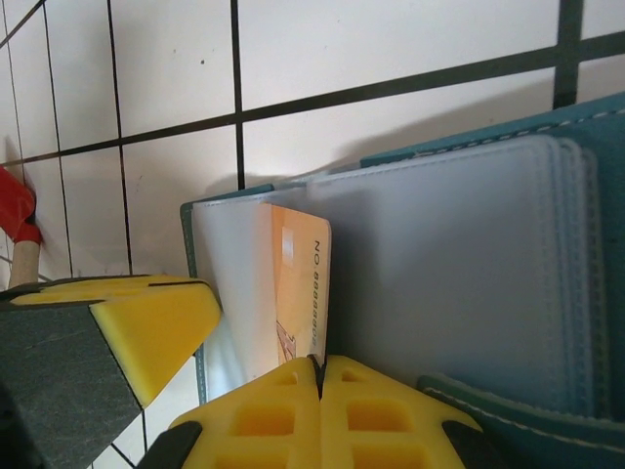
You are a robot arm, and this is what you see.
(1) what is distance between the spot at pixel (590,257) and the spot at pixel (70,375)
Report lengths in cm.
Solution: It's about 13.3 centimetres.
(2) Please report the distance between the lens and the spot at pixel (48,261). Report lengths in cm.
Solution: Close to 31.5 centimetres.
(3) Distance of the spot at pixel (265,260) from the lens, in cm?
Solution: 12.5 centimetres from the camera.
